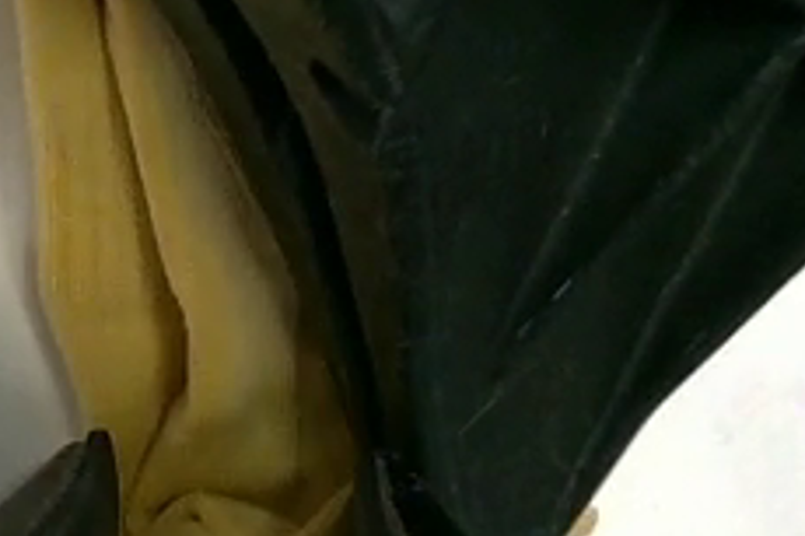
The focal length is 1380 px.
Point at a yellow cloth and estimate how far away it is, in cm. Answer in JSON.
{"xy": [187, 338], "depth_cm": 15.5}
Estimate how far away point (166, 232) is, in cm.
15.0
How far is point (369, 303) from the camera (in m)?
0.13
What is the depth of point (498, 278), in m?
0.13
